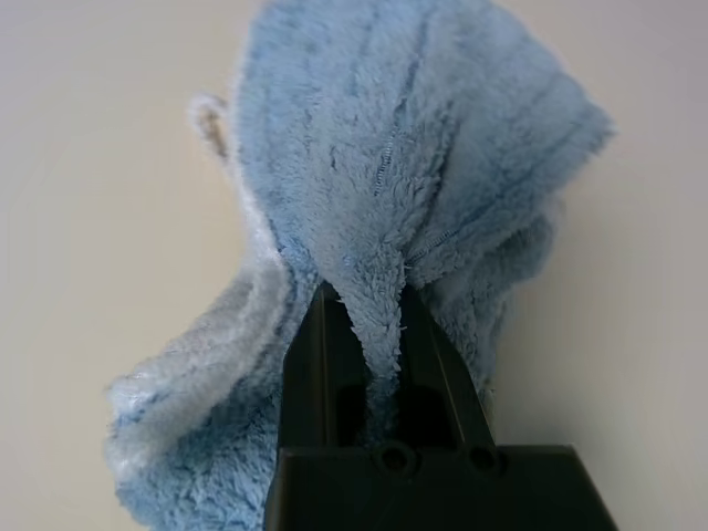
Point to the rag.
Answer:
(409,144)

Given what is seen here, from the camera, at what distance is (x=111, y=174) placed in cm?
18.5

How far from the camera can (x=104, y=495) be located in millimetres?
169

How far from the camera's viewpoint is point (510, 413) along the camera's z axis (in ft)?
0.54

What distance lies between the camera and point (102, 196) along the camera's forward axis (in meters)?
0.18

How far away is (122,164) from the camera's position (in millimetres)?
185

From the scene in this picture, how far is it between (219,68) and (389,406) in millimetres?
166

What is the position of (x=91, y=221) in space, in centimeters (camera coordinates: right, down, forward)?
(-10.9, -1.8, 18.3)

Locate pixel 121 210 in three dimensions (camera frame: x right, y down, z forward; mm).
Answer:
(-96, -23, 184)

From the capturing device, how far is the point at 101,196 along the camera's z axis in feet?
0.60

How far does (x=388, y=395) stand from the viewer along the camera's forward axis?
0.10 metres

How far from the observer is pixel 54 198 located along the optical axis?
0.18m

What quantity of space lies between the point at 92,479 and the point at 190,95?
16.3 centimetres
